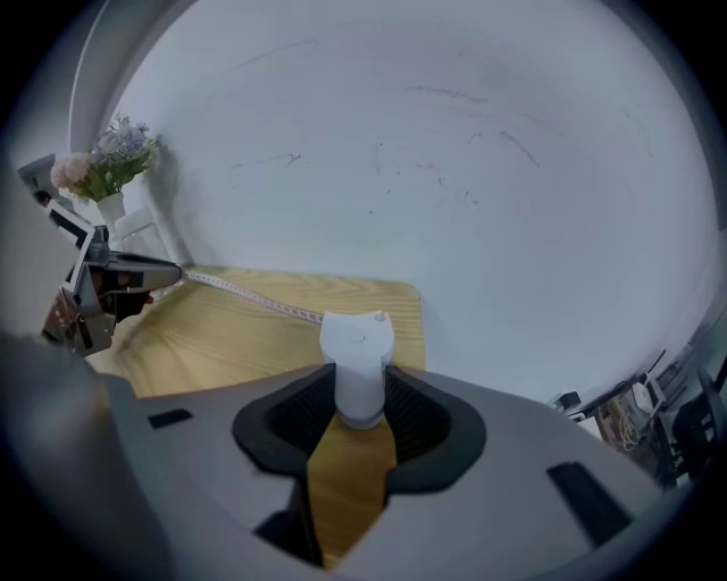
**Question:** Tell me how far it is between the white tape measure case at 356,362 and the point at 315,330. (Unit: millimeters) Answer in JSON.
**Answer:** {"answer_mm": 60}

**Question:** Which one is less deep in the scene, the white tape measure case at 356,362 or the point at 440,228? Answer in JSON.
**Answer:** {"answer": "white tape measure case at 356,362"}

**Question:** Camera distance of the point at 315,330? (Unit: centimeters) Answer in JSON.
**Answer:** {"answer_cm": 14.9}

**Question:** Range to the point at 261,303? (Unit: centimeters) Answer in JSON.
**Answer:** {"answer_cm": 18.1}

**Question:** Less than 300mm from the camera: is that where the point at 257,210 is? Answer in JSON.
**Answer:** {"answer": true}

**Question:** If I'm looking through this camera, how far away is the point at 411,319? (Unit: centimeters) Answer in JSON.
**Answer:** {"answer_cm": 16.1}

